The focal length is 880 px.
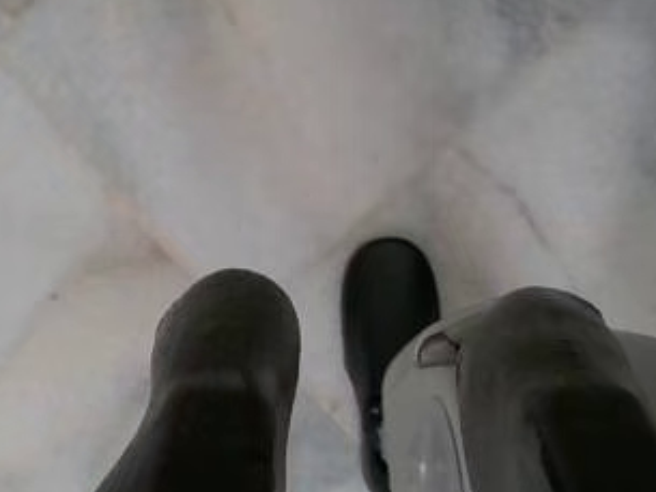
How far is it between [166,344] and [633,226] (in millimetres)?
588

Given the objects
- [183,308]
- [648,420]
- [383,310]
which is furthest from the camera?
[383,310]

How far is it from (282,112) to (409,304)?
0.533ft

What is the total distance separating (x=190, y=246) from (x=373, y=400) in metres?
0.173

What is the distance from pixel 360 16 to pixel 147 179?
7.47 inches

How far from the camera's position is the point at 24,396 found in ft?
2.117

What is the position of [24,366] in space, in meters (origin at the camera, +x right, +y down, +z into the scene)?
(-0.225, 0.090, 0.644)

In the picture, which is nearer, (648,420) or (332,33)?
(648,420)

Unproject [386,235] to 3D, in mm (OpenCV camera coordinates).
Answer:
(41, -7, 634)

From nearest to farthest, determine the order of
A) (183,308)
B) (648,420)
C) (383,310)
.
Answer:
(648,420) < (183,308) < (383,310)

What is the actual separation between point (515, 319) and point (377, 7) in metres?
0.559

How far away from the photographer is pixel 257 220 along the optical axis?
63.4cm

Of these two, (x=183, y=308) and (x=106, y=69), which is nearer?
(x=183, y=308)

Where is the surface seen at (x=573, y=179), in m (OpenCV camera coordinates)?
(0.174, -0.047, 0.630)

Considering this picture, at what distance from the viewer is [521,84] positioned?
62.6 cm

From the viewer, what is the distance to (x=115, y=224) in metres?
0.636

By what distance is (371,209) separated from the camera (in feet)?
2.075

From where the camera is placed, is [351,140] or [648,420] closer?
[648,420]

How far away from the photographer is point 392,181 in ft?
2.071

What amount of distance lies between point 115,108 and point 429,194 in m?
0.232

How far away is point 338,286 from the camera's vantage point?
636 millimetres

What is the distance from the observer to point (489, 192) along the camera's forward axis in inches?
24.84

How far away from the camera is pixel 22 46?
2.067 feet
